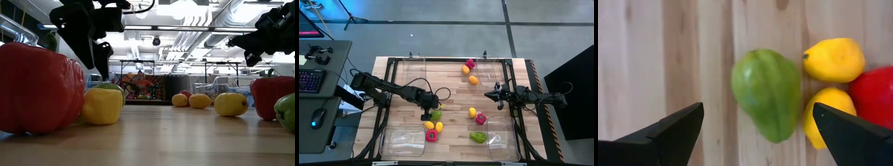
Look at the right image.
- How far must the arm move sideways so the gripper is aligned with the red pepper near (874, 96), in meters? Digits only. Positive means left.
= -0.116
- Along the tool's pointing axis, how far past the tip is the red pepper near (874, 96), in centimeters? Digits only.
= 3.6
